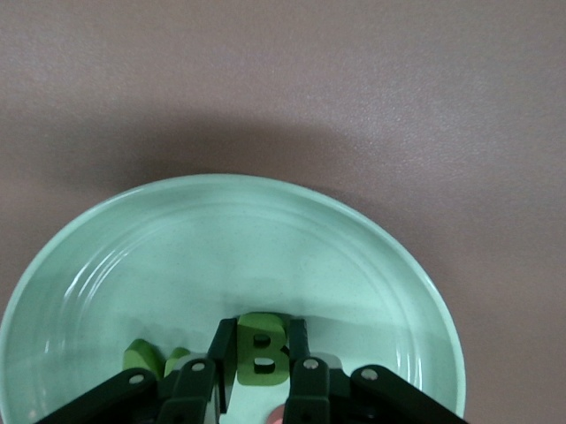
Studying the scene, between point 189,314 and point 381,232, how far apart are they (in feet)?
0.317

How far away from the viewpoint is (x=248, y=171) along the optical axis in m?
0.149

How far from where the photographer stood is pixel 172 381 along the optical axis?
0.115 metres

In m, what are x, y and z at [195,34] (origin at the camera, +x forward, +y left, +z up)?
(0.138, 0.036, 0.073)

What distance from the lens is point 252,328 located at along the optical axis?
0.148m

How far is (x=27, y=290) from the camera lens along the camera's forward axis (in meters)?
0.135

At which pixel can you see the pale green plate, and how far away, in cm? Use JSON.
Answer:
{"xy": [372, 265], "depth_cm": 14.7}

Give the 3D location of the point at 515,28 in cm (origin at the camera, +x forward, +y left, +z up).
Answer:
(13.4, -9.1, 7.3)

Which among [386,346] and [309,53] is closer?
[309,53]

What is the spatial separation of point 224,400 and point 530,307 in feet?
0.470

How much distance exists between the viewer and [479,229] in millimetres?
151

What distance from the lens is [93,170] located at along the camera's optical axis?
0.151 meters

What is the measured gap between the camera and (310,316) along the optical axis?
0.159 m

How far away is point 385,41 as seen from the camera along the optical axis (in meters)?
0.137

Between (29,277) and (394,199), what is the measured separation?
152mm

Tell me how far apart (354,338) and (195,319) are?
0.076 meters

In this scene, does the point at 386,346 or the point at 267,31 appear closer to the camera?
the point at 267,31
